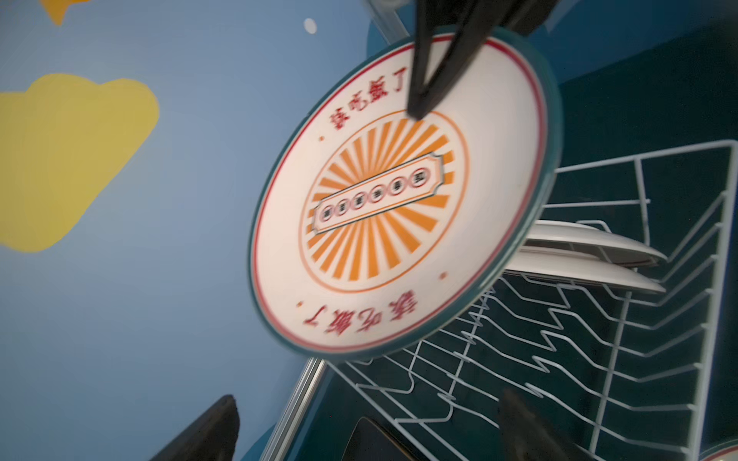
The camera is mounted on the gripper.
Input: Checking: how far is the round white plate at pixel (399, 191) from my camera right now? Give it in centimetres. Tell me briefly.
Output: That's 15.9 cm.
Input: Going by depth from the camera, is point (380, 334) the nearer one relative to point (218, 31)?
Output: yes
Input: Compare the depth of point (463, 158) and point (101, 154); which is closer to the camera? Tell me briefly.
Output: Point (463, 158), by the look of it.
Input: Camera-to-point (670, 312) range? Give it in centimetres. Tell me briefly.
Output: I'd estimate 25.9 cm.
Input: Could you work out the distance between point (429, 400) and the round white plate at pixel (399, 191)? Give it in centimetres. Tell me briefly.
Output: Estimated: 33.0 cm.
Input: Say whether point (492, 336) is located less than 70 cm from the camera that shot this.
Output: yes
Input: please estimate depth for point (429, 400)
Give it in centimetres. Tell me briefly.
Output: Maybe 37.3 cm.
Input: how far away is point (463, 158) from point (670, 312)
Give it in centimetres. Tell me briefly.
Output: That's roughly 30.2 cm.
